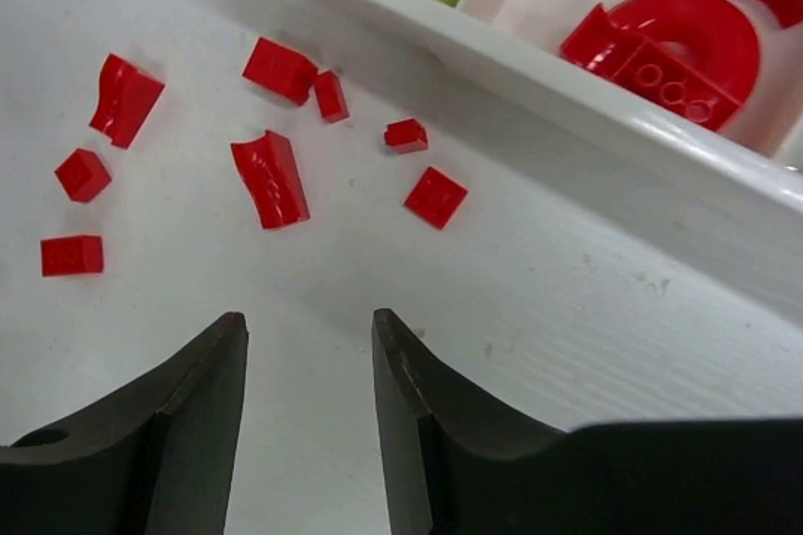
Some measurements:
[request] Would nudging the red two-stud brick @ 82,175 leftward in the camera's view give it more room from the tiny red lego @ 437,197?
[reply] yes
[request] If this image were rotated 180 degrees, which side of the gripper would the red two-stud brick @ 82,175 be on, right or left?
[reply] right
